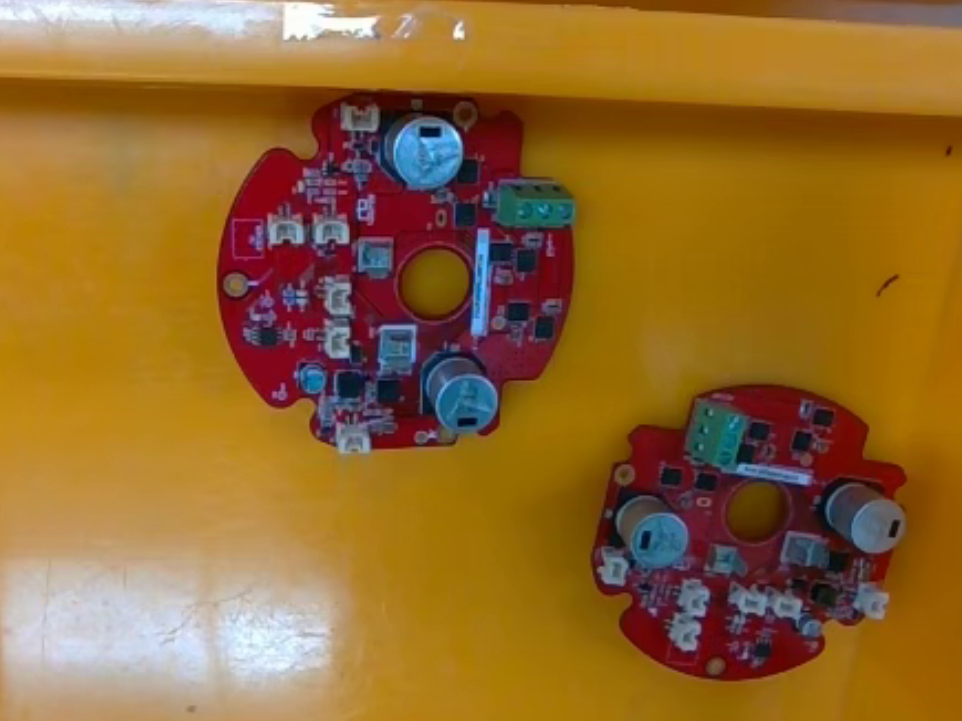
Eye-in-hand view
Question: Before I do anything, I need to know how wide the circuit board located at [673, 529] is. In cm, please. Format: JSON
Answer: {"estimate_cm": 9}

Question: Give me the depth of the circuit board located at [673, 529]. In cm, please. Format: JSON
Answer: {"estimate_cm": 23}

